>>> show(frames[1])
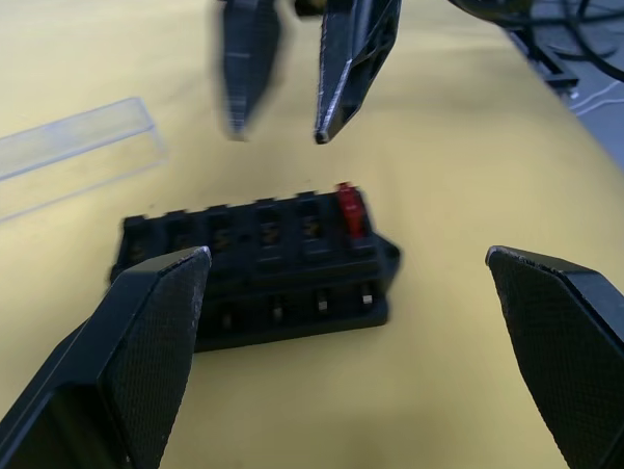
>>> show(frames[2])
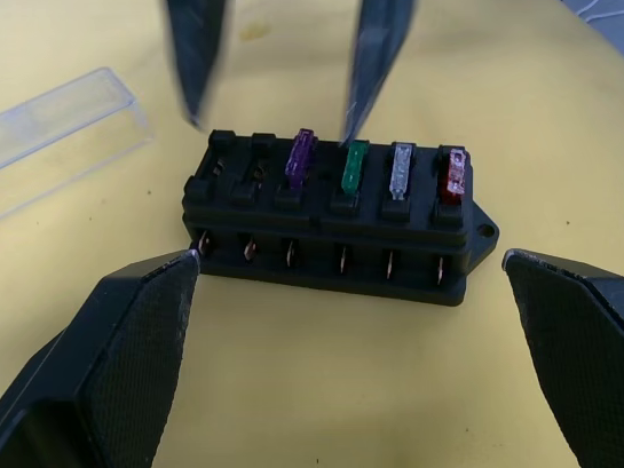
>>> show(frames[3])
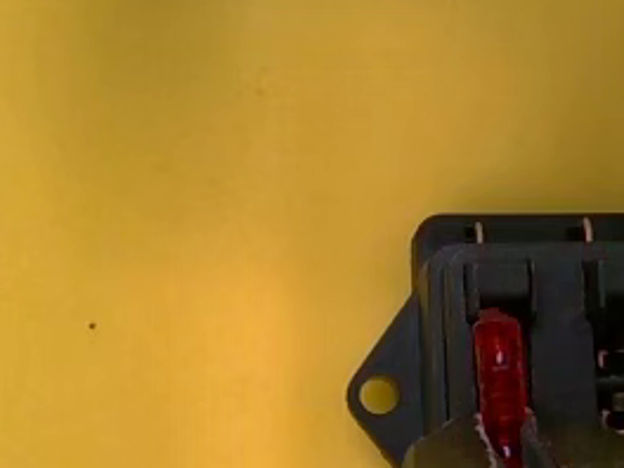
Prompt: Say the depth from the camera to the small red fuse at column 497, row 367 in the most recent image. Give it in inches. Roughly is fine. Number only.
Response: 4

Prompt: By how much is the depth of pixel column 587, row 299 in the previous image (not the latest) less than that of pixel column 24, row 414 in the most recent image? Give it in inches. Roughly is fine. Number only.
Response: 2

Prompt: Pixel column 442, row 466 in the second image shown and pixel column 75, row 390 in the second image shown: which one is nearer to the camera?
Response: pixel column 75, row 390 in the second image shown

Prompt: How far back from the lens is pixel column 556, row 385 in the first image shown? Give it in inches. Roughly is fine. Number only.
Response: 3

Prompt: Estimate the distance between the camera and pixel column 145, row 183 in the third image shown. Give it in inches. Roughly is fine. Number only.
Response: 5

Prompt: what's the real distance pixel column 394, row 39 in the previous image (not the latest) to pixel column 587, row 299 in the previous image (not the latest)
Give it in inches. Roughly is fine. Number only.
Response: 3

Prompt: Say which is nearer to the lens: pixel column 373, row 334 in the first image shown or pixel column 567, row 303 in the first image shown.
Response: pixel column 567, row 303 in the first image shown

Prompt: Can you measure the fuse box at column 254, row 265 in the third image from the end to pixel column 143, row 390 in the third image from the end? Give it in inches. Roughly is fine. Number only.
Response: 3

